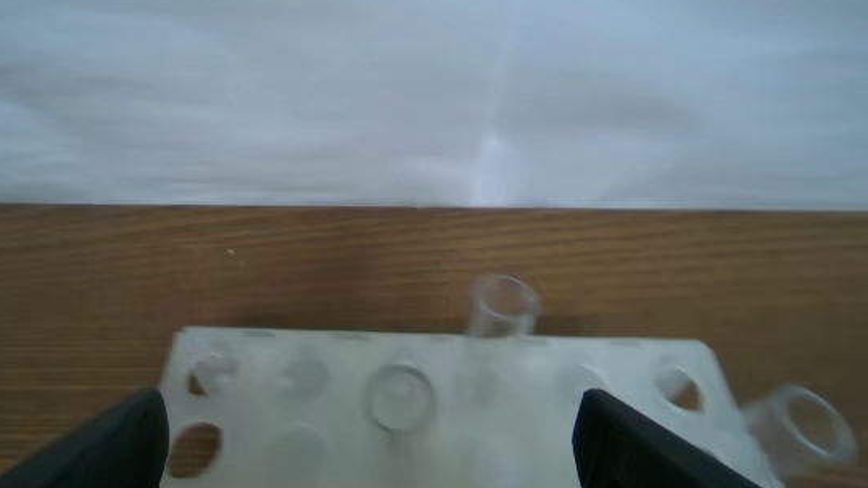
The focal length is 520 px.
<question>For the rack seen at (443, 430) to come in line with the fixed gripper, does it have to move right?</question>
<answer>no</answer>
<question>So to get the leaning tube to the rack seen at (443, 430), are we moving it closer to the camera or farther from the camera?</question>
<answer>closer</answer>
<question>Approaching the leaning tube: gripper up or down in frame?</question>
<answer>down</answer>
<question>If we want the gripper closer to the leaning tube, do we nudge it right or left?</question>
<answer>right</answer>
